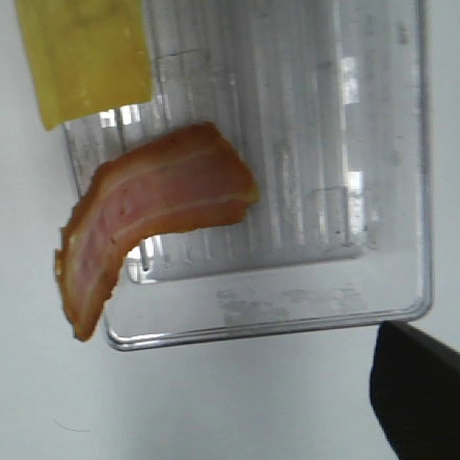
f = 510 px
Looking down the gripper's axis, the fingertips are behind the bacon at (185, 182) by 5.0 inches.
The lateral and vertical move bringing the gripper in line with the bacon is 0.4 inches to the right and 0.3 inches up.
